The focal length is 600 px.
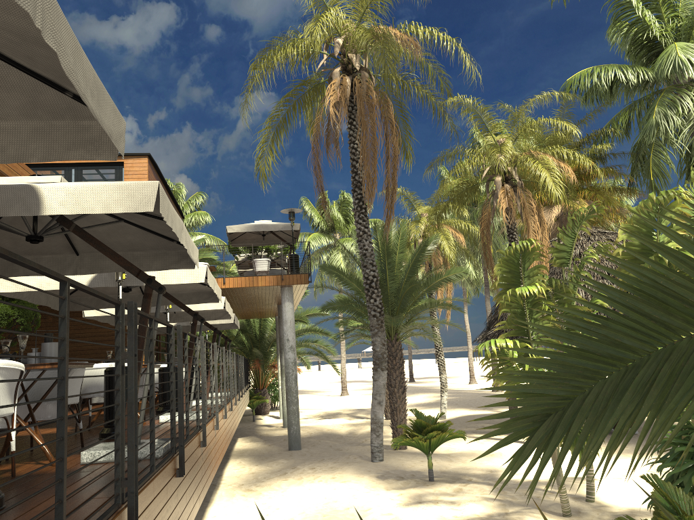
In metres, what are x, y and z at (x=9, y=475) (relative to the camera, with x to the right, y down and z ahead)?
(-2.33, 1.57, 4.14)

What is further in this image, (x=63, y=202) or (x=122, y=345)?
(x=63, y=202)

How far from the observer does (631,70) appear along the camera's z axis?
22.3 metres

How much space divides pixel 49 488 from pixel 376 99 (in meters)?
13.0

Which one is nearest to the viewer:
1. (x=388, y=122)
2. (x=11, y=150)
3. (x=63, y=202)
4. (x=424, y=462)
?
(x=11, y=150)

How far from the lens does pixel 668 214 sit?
6.44 m

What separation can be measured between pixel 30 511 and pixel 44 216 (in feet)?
10.6

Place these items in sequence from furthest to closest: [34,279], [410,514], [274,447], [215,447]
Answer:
1. [274,447]
2. [410,514]
3. [215,447]
4. [34,279]

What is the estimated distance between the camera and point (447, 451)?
1557cm

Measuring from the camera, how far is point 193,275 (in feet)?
23.7

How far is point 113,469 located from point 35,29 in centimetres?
299

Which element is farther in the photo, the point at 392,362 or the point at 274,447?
the point at 274,447

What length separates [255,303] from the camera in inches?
887

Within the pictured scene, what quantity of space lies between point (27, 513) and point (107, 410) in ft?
11.4

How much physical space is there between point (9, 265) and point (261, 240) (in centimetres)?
1580

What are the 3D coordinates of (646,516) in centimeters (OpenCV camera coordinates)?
(419, 375, 840)

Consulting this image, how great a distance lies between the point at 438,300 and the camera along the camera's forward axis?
16.9 m

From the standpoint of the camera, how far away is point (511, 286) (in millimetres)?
8808

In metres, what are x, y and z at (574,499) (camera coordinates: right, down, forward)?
(3.54, 3.90, 9.34)

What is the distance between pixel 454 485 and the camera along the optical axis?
36.2 ft

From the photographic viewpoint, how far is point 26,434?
24.4ft

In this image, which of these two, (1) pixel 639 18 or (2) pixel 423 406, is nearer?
(1) pixel 639 18

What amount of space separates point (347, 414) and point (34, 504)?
84.2 ft
